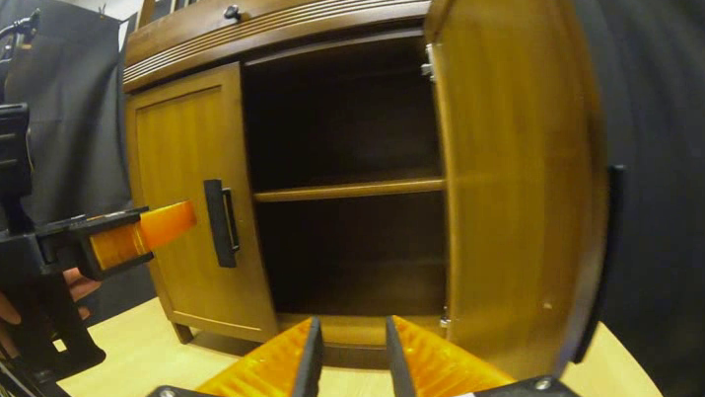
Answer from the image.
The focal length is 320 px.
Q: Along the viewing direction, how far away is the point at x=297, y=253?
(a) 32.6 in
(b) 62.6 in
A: (a)
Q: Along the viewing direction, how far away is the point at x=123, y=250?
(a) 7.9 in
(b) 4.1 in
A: (a)
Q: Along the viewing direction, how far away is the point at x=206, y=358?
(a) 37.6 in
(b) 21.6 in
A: (b)
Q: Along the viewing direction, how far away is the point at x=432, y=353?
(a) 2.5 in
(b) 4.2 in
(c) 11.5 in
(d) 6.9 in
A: (b)
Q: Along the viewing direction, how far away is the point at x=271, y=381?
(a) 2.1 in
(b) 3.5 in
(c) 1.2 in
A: (b)
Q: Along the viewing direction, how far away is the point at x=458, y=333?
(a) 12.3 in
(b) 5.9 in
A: (a)
